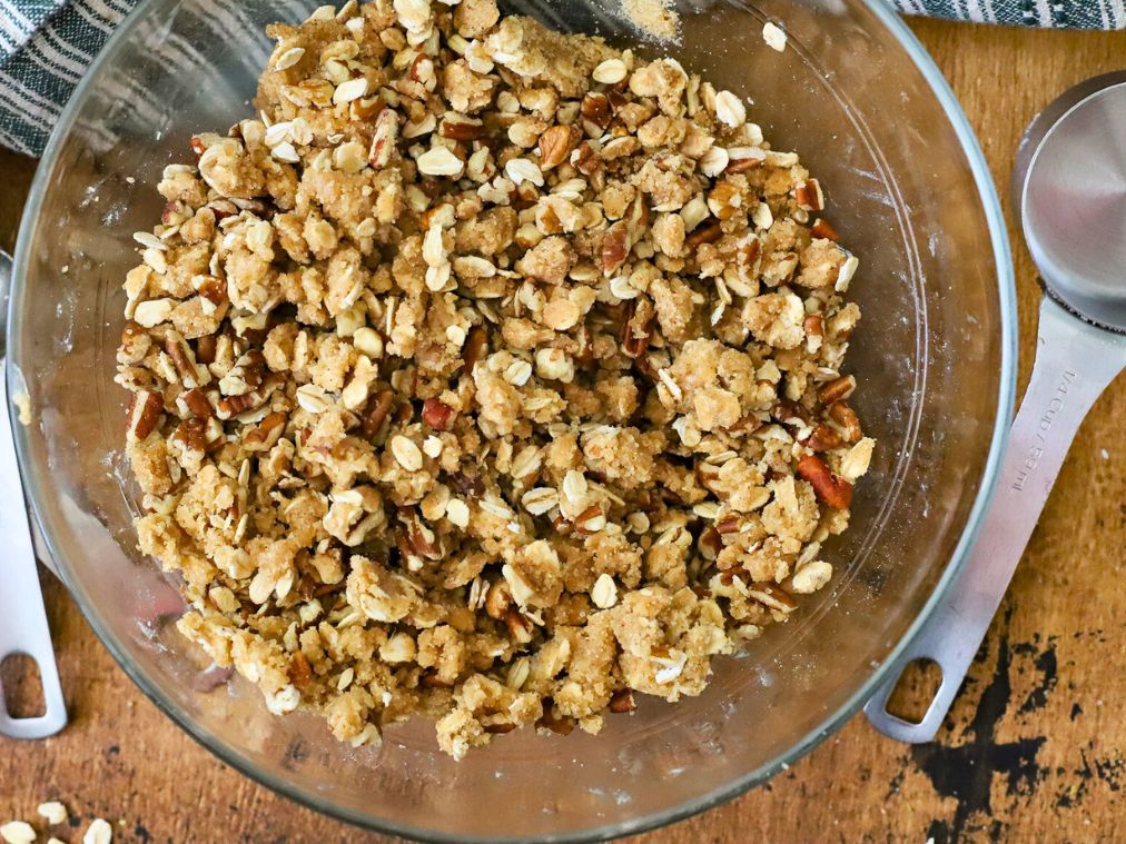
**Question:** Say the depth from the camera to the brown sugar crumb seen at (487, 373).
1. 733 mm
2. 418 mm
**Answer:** 2. 418 mm

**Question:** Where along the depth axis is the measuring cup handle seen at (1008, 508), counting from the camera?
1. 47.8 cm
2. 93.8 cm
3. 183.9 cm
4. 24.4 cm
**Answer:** 1. 47.8 cm

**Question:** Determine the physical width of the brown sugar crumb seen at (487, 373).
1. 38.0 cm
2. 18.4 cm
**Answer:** 2. 18.4 cm

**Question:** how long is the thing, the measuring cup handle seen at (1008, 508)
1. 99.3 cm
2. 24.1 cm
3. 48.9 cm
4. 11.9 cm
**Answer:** 4. 11.9 cm

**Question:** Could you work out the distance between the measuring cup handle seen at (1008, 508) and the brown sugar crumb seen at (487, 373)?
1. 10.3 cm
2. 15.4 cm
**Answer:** 2. 15.4 cm

